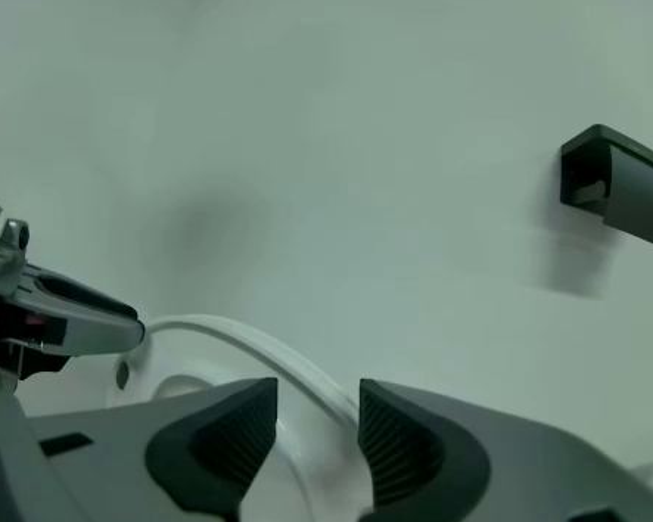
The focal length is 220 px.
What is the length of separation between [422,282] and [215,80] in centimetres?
63.7

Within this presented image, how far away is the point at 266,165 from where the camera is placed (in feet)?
1.33

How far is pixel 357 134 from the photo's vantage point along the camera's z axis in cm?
35.3

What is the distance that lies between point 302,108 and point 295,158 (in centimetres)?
10.3

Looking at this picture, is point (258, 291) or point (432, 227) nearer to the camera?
point (432, 227)

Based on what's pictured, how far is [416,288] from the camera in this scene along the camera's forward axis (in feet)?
1.13

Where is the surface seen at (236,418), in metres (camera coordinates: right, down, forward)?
(-0.031, 0.054, 0.063)

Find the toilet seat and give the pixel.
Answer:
[239, 338]

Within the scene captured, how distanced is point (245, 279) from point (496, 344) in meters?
0.48

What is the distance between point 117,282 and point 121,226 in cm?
15.0

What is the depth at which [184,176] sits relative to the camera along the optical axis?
18.27 inches

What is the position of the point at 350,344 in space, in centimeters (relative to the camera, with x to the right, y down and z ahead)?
(4.4, 15.4, 39.3)

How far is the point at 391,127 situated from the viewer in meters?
0.33

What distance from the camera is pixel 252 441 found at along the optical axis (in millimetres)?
72

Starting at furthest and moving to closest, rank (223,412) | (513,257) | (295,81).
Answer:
(295,81)
(513,257)
(223,412)

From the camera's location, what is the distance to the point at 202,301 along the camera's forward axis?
47.1cm

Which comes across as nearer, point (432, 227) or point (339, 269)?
point (432, 227)

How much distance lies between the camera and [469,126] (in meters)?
0.29
